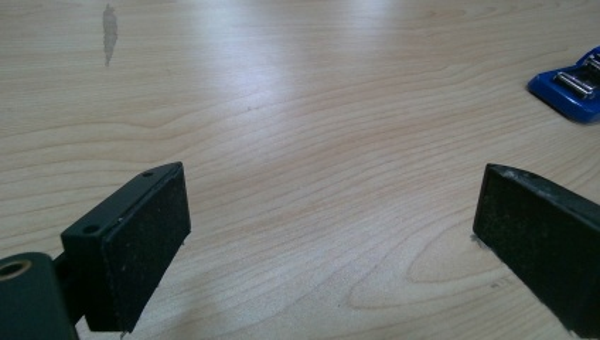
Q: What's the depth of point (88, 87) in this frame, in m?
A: 0.176 metres
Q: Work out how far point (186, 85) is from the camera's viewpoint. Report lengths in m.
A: 0.187 metres
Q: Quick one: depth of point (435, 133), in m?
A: 0.186 metres
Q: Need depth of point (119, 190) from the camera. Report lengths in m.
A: 0.071 metres
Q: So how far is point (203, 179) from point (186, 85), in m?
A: 0.075 metres
